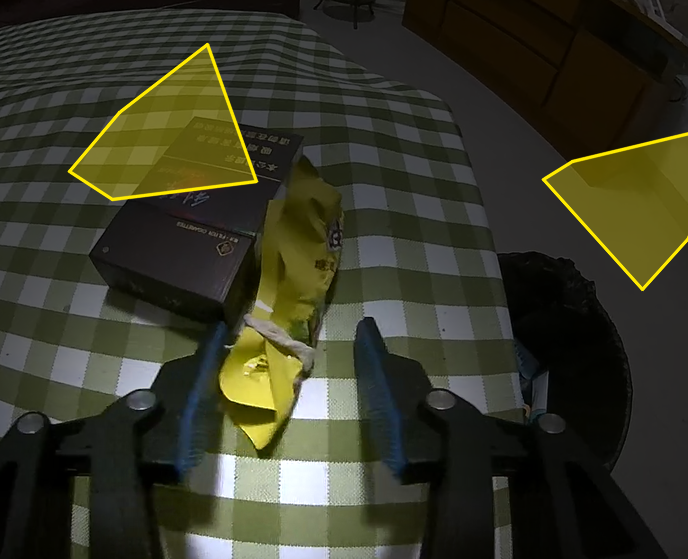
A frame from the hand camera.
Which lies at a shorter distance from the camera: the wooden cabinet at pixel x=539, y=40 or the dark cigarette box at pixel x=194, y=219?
the dark cigarette box
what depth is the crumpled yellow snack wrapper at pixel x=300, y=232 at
0.122 m
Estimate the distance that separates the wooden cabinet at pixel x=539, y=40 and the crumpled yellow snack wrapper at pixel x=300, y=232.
1.512 m
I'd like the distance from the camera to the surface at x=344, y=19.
1.663 m
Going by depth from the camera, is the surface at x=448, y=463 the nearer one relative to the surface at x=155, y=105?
yes
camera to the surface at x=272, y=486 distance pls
0.103 m
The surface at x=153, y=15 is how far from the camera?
0.314 m
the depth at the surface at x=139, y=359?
0.117 m
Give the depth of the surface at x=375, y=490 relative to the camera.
0.105 m
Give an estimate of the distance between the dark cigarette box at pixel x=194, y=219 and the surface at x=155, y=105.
0.115 m
